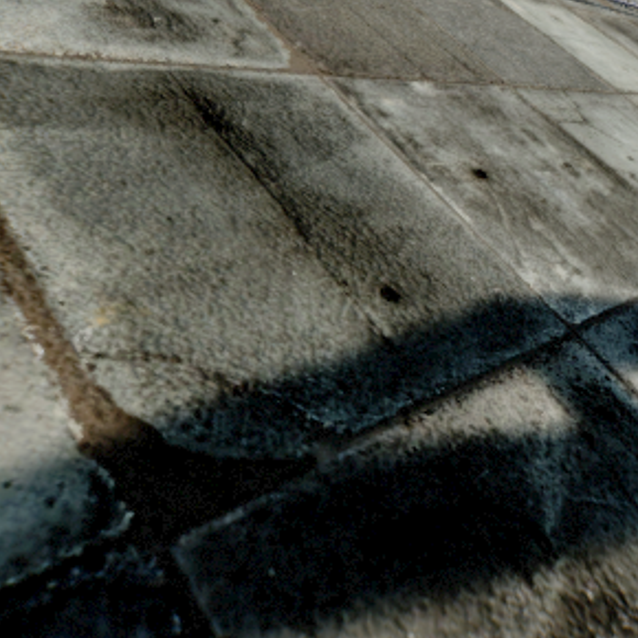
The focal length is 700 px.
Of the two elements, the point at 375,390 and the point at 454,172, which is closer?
the point at 375,390

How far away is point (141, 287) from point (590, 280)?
2.17 m

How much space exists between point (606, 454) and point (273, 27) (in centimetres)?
283

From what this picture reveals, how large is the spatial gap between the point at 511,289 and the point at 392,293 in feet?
2.14

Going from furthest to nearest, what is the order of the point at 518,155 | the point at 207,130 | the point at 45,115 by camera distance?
1. the point at 518,155
2. the point at 207,130
3. the point at 45,115

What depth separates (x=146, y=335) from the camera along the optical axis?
1975 mm

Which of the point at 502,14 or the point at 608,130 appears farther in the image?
the point at 502,14

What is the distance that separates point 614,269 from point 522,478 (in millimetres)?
1725

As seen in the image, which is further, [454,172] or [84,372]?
[454,172]

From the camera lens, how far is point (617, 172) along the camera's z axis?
14.9 ft

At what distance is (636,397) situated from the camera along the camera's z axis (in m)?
2.75

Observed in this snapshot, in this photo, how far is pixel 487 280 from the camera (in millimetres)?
2893

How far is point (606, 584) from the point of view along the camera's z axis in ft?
6.69

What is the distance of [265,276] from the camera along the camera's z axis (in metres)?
2.34

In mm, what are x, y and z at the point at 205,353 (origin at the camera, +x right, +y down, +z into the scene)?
(-306, 77, 2018)

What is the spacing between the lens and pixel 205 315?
2.11 meters

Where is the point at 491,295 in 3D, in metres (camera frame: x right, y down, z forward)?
(0.71, -0.11, 2.83)

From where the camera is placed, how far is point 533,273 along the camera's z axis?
309 centimetres

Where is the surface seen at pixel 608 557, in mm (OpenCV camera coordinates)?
(846, 672, 2110)

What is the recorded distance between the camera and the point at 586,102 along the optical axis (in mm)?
5487

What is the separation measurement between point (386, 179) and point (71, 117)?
135 centimetres

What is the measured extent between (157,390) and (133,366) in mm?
93

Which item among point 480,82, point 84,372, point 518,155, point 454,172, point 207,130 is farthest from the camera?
point 480,82
